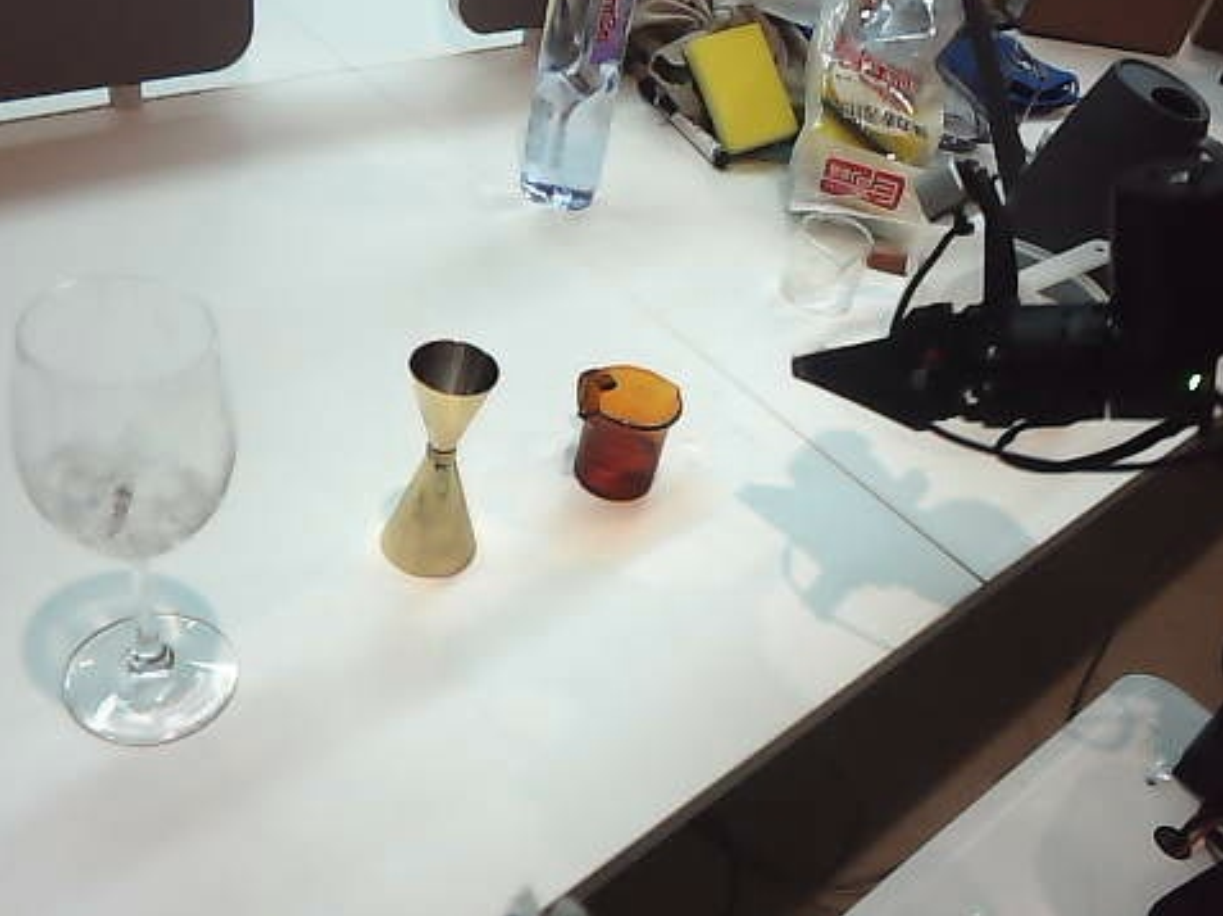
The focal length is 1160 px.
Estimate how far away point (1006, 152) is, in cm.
104.4
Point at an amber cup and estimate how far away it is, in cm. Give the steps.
Pixel: (626, 404)
Edges: (626, 499), (630, 366)
Apparent size = √((630 - 626)² + (499 - 366)²) = 133 px
Physical size ≈ 8.0 cm
Distance = focal length · physical size / apparent size = 1160 · 8.0 / 133 = 69.8 cm
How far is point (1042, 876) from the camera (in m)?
0.581
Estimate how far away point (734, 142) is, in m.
1.036
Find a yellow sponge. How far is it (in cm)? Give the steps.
Pixel: (737, 75)
Edges: (719, 32), (762, 145)
Apparent size = √((762 - 719)² + (145 - 32)²) = 121 px
Physical size ≈ 10.5 cm
Distance = focal length · physical size / apparent size = 1160 · 10.5 / 121 = 100.7 cm
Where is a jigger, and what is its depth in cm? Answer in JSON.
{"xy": [429, 537], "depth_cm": 61.7}
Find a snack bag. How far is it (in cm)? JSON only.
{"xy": [873, 121], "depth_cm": 98.1}
